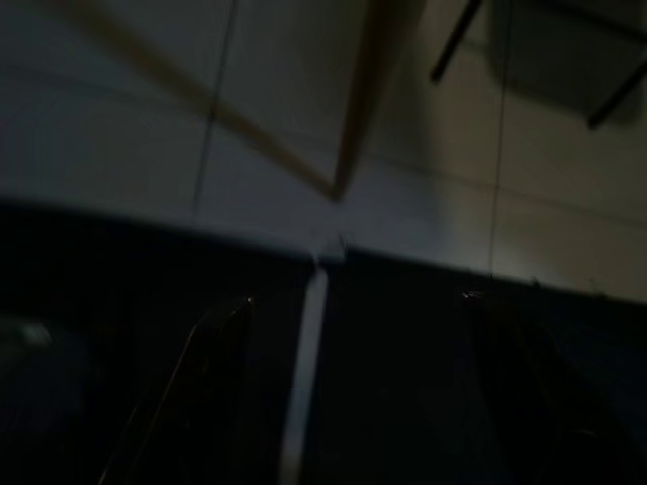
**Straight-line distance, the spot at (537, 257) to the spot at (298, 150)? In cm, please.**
53.3 centimeters

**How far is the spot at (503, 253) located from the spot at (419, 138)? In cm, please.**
28.4 centimeters

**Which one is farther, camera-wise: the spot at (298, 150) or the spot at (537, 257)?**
the spot at (537, 257)

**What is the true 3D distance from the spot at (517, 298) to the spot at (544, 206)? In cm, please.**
21.1 centimeters

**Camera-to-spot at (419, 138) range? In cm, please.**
79.6 centimeters

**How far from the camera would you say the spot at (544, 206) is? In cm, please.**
85.5 centimeters

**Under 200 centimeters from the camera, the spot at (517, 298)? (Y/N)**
Y

